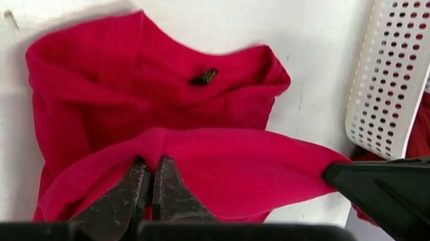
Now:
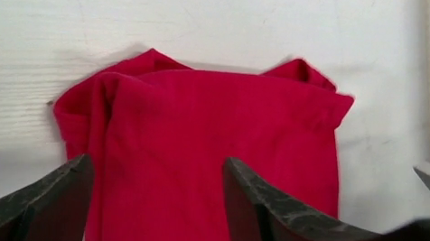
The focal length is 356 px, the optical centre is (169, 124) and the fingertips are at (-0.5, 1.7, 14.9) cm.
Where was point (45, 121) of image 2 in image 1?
[1, 35]
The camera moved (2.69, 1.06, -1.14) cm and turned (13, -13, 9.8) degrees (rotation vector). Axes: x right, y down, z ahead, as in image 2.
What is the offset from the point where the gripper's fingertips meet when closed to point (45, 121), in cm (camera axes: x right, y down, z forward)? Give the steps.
Match in image 1: (1, 35)
Lens distortion: small
With the camera's turn undone = (1, 35) rotated by (-13, 13, -9.8) degrees = (89, 141)
Shift in x = 89 - 45 = 44 px
Pixels from centre = 89 - 169 = -80 px
Depth = (focal length × move right - pixels from centre × move ahead) / shift = (356 × 2.69 - (-80) × (-1.14)) / 44 = (957.64 - 91.2) / 44 = 866.44 / 44 = 19.7 cm
Right of the camera = (x - centre x) × depth / focal length = (45 - 169) × 19.7 / 356 = -6.9 cm
Down from the camera = (y - centre y) × depth / focal length = (121 - 124) × 19.7 / 356 = -0.2 cm
Offset = (right, down, depth) - fingertips = (-6.9, -0.2, 19.7) - (-0.5, 1.7, 14.9) = (-6.4, -1.9, 4.8) cm
Would the fingertips close on that exact spot? no
